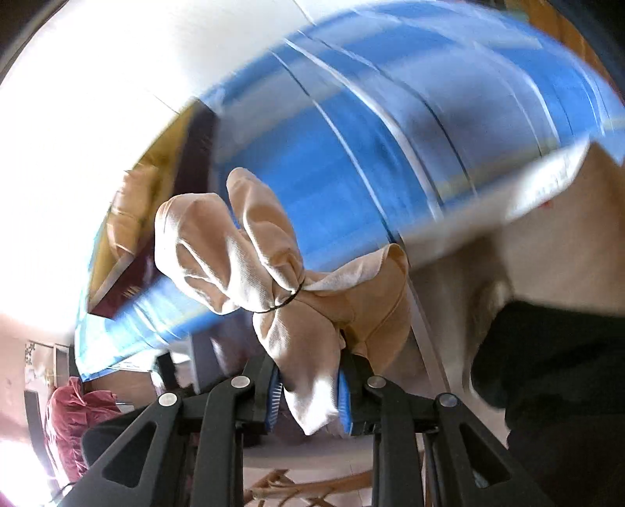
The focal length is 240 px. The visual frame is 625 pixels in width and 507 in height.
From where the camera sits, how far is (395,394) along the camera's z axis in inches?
2.73

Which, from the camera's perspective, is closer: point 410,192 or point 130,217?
point 410,192

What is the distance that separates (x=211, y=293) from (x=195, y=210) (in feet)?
0.126

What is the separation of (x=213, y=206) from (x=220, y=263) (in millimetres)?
25

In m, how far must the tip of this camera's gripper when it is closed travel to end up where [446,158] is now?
0.169

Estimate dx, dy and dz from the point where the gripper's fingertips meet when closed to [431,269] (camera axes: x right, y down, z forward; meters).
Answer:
(0.279, -0.037, 0.364)

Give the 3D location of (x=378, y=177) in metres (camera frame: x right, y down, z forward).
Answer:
(0.055, -0.073, 0.173)

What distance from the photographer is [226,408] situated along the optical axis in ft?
0.208

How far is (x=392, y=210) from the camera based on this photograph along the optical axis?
0.170 meters

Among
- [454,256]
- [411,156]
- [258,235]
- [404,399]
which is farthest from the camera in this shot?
[454,256]

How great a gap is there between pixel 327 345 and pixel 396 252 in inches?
2.02

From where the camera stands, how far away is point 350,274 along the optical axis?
9.8 centimetres

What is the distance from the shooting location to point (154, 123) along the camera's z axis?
14.64 inches

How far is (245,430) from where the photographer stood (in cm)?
6.5

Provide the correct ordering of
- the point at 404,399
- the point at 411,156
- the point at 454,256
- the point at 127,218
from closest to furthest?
the point at 404,399 → the point at 411,156 → the point at 127,218 → the point at 454,256

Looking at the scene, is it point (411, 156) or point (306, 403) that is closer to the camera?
point (306, 403)

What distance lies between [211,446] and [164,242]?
0.284 ft

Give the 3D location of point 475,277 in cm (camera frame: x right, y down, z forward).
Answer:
(37.4, 1.8, 44.0)

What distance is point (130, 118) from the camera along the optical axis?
334mm

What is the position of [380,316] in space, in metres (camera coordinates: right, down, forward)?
(0.034, 0.022, 0.107)

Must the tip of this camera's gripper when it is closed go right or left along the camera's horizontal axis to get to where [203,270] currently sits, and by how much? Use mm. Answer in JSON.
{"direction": "left", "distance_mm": 47}

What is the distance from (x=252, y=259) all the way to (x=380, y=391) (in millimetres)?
69

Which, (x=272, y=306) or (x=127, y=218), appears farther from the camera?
(x=127, y=218)

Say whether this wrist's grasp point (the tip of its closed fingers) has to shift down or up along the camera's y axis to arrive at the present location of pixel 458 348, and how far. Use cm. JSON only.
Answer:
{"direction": "down", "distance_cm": 13.3}

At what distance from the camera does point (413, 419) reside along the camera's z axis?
0.057m

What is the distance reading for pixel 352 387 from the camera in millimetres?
77
